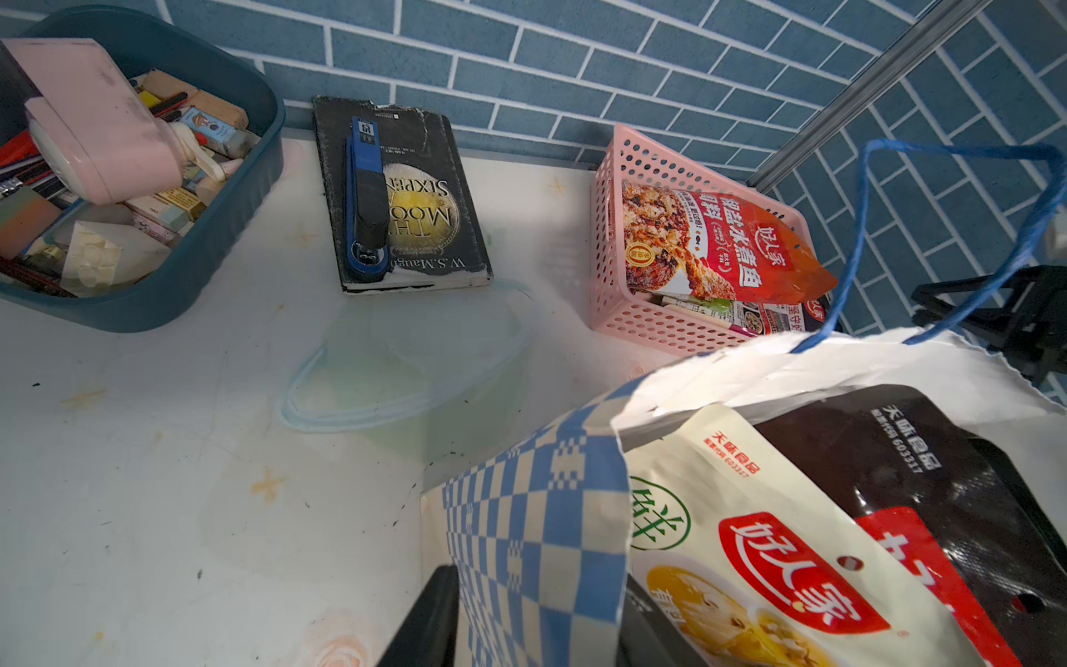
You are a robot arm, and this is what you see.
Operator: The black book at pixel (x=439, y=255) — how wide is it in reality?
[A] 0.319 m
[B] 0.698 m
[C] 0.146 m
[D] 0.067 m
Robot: [C] 0.146 m
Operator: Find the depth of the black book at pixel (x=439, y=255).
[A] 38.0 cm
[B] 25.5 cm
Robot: [A] 38.0 cm
